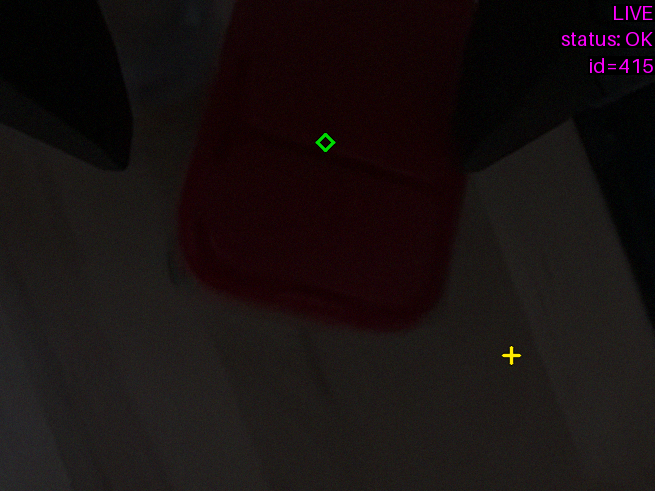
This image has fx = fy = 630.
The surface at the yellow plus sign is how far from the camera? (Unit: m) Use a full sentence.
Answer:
The depth of the surface at the yellow plus sign is 0.197 meters.
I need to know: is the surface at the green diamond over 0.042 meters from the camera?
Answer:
yes
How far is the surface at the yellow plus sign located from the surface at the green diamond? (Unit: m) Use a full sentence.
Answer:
Taking depth into account, the surface at the yellow plus sign and the surface at the green diamond are 0.120 meters apart.
